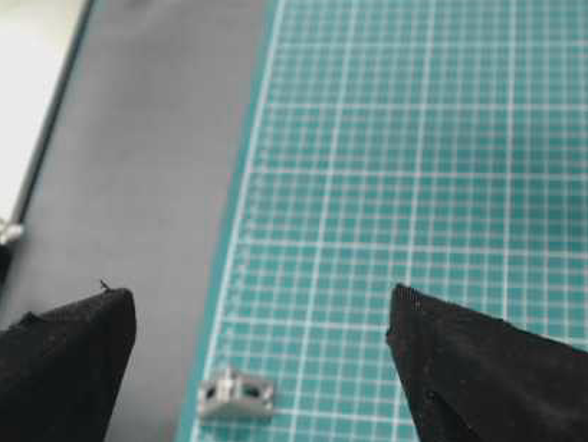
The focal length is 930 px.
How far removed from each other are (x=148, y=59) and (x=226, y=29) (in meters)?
0.05

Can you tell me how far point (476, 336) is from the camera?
123 mm

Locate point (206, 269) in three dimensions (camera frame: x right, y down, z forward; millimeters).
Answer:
(-47, 26, 498)

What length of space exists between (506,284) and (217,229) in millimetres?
155

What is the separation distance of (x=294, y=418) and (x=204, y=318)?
74 mm

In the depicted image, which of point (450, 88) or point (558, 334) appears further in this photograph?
point (450, 88)

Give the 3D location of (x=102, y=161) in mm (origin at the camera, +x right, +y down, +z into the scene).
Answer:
(-112, -35, 548)

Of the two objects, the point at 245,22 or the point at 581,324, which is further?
the point at 245,22

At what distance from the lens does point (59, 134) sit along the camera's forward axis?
0.56 meters

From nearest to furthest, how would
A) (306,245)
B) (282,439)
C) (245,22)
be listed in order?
(282,439) < (306,245) < (245,22)

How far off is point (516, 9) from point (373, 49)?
0.09m

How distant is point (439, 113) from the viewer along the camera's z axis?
1.761 ft

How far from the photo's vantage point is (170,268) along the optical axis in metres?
0.50

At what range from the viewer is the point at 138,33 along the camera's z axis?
23.72 inches

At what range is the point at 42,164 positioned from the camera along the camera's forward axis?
0.55 metres

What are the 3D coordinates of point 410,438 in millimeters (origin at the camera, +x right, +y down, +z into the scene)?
(54, 100, 431)

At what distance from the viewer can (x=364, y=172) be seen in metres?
0.52

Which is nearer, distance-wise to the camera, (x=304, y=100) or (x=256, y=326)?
(x=256, y=326)

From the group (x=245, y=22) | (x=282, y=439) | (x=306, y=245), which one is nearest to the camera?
(x=282, y=439)

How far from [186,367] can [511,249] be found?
0.17 m

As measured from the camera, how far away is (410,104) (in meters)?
0.54

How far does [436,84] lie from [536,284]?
0.14 meters

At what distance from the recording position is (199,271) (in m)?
0.50
